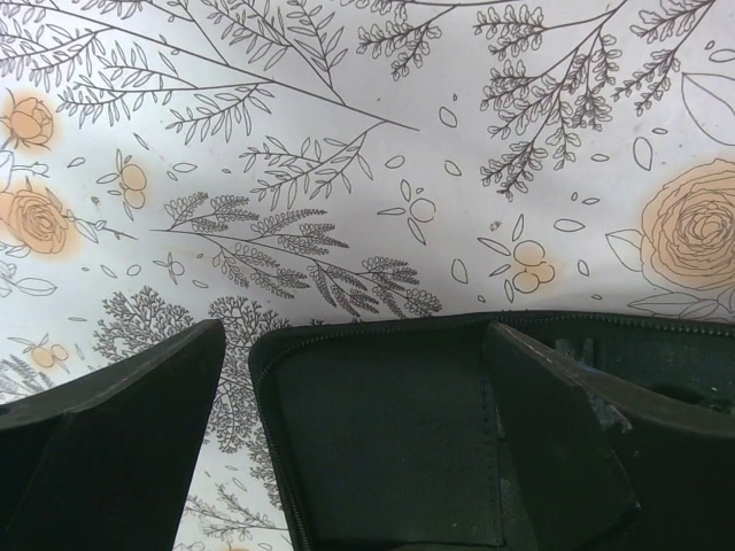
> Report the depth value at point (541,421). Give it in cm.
10.6cm
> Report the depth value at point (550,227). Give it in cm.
14.0cm
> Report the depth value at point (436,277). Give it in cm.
15.4cm
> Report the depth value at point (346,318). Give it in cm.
16.7cm
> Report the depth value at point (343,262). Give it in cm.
15.9cm
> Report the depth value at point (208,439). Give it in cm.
20.3cm
